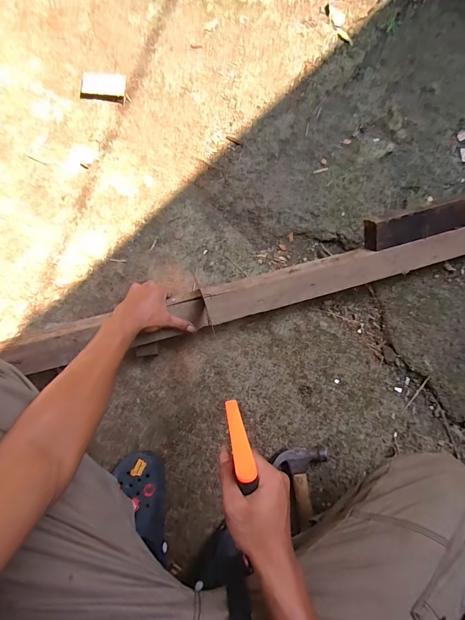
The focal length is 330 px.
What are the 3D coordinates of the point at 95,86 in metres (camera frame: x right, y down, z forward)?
(-0.333, -0.545, 0.802)

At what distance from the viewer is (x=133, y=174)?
77.0 centimetres

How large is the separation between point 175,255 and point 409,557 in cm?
63.7

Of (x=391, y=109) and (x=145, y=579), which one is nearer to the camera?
(x=145, y=579)

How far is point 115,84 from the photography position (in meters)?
0.808

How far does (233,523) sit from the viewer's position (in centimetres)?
34.8

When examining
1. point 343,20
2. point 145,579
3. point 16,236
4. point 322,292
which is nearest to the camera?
point 145,579

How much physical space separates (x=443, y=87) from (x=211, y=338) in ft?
2.874

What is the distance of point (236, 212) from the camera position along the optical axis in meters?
0.765

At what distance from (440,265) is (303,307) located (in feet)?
1.118

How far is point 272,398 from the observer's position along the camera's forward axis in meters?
0.685

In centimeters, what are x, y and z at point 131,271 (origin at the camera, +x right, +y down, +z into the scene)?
(-22.2, -8.5, 72.4)

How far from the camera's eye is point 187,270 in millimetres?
728

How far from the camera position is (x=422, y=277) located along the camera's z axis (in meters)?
0.760

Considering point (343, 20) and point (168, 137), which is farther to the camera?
point (343, 20)

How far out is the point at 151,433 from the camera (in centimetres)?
66.1

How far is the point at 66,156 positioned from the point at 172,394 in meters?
0.599

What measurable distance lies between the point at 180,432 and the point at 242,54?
0.929 m

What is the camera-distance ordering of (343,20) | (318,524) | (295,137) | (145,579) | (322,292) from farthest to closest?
(343,20) → (295,137) → (322,292) → (318,524) → (145,579)

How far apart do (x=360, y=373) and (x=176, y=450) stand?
41.5 centimetres

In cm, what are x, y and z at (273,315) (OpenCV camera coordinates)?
(8.9, 1.3, 71.8)

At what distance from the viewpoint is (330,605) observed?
1.269ft

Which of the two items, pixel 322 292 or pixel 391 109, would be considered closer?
pixel 322 292
